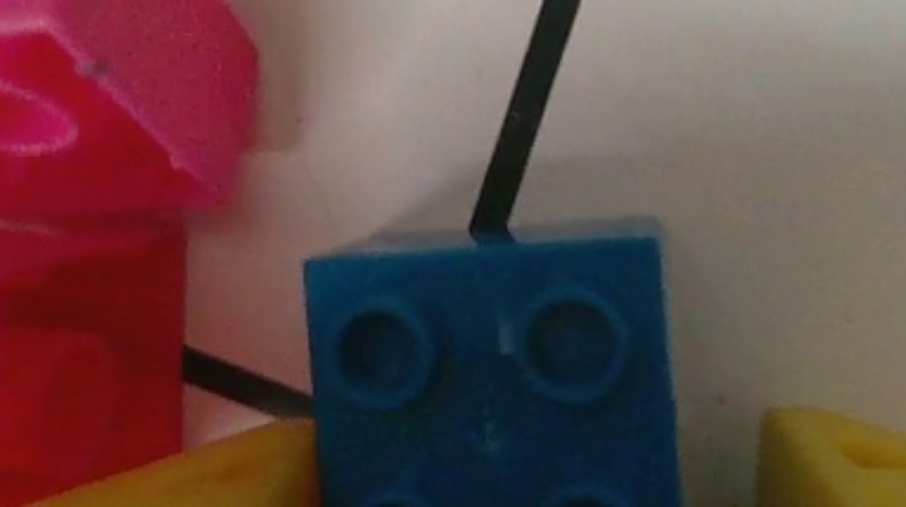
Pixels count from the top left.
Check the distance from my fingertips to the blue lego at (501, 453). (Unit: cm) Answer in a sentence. The Euclidean distance from the gripper fingertips to the blue lego at (501, 453) is 1.4 centimeters.
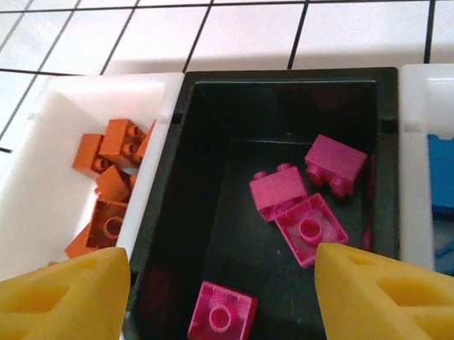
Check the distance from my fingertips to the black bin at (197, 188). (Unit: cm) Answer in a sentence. The Euclidean distance from the gripper fingertips to the black bin at (197, 188) is 12.4 centimeters.
